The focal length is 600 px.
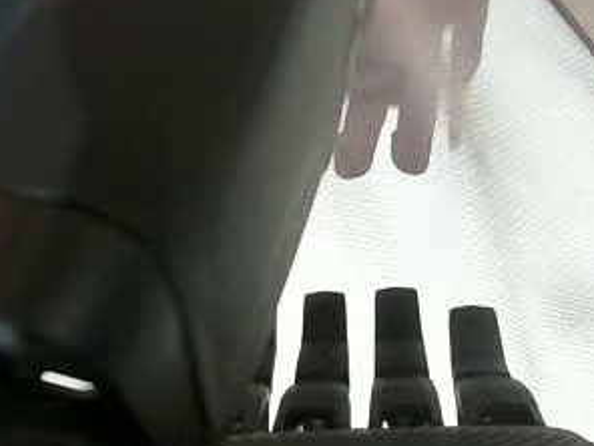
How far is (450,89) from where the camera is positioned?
308mm

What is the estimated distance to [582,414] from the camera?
0.284 m

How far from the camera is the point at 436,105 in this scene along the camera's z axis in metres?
0.305

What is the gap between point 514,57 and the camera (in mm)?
323
